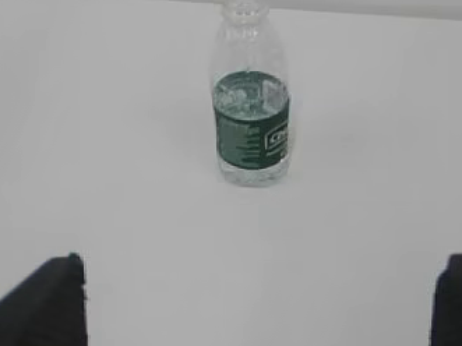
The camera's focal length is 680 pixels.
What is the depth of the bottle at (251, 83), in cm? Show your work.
Actual size ~ 5.4 cm
Edges: (213, 87), (286, 81)
Size in pixels = sqrt((286 - 213)**2 + (87 - 81)**2) = 73 px
Depth = focal length * actual size / size in pixels = 680 * 5.4 / 73 = 50.3 cm
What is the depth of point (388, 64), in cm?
66.7
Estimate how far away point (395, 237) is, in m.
0.520
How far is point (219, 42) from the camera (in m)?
0.484
